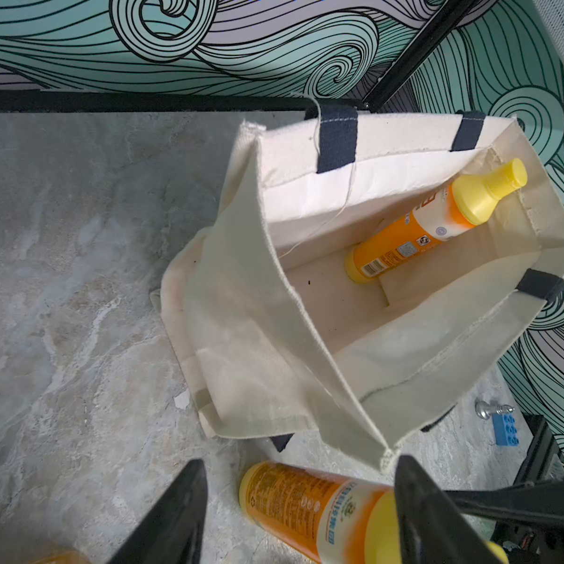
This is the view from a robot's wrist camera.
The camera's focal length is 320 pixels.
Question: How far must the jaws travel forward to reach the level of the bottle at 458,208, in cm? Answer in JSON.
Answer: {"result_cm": 26.9}

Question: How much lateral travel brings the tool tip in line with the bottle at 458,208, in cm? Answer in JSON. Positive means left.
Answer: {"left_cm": -16.6}

